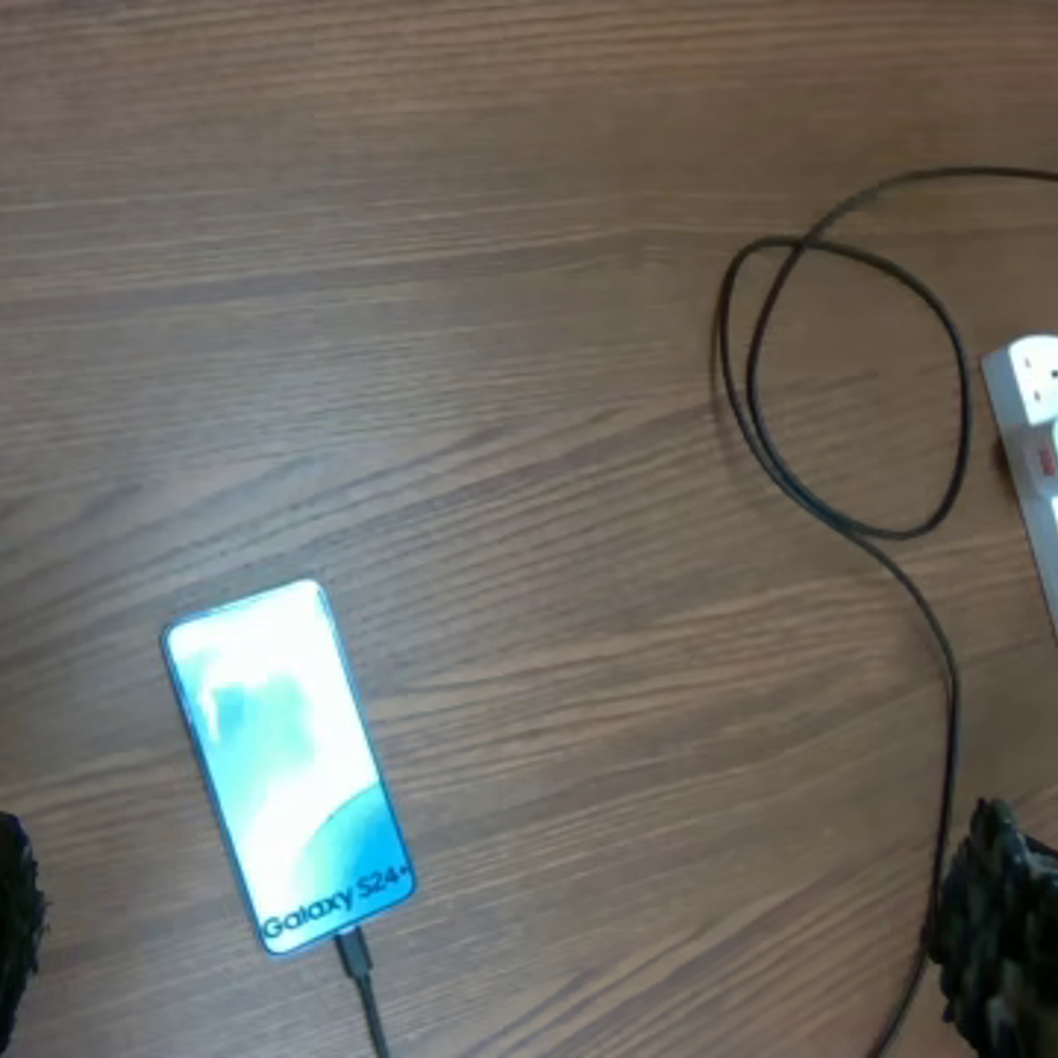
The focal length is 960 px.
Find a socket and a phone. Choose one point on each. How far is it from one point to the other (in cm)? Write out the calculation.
Socket: at (1035, 386), depth ≈ 62.2 cm
Phone: at (257, 656), depth ≈ 44.1 cm
Difference in the image plane ≈ 48.7 cm
Depth difference = 62.2 - 44.1 = 18.1 cm
Distance = √(difference in the image plane² + depth difference²) = √(48.7² + 18.1²) = 52.0 cm
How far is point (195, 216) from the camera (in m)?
0.47
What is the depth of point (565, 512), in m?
0.52
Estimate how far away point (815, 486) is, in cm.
58.1
